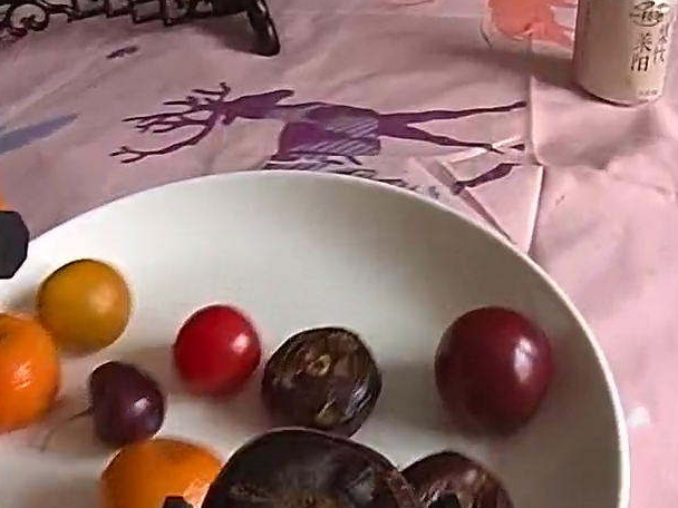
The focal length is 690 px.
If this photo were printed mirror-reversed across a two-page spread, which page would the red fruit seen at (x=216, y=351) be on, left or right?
right
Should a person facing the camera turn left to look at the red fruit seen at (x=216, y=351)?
no
